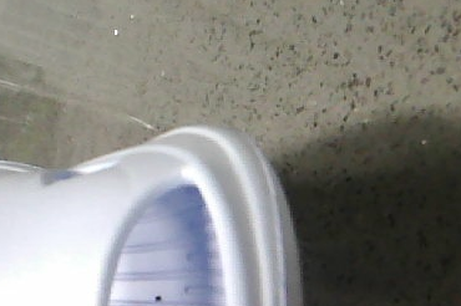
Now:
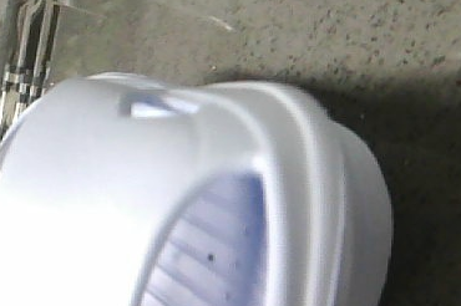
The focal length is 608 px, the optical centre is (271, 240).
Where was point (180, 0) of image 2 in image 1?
[93, 92]
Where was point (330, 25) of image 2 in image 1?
[219, 95]
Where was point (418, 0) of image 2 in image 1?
[281, 66]
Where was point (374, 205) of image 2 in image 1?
hidden
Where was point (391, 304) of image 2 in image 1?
out of view
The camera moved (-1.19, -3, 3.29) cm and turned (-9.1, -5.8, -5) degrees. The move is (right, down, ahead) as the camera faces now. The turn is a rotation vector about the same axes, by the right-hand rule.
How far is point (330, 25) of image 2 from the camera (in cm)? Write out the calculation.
In image 1: (219, 95)
Lens distortion: small
With the camera's turn undone = (219, 95) rotated by (9.1, 5.8, 5) degrees = (297, -13)
Shift in y = -13 - 25 = -38 px
Pixels from centre = -13 - 240 = -253 px
Depth = (focal length · move down - pixels from centre · move ahead) / shift = (608 · (-3) - (-253) · 3.29) / (-38) = (-1824 - (-832.37)) / (-38) = -991.63 / (-38) = 26.1 cm
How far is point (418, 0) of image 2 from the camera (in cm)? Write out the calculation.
In image 1: (281, 66)
Lens distortion: small
With the camera's turn undone = (281, 66) rotated by (9.1, 5.8, 5) degrees = (366, -42)
Shift in x = 366 - 418 = -52 px
Pixels from centre = 366 - 271 = 95 px
Depth = (focal length · move right - pixels from centre · move ahead) / shift = (608 · (-1.19) - 95 · 3.29) / (-52) = (-723.52 - 312.55) / (-52) = -1036.07 / (-52) = 19.9 cm
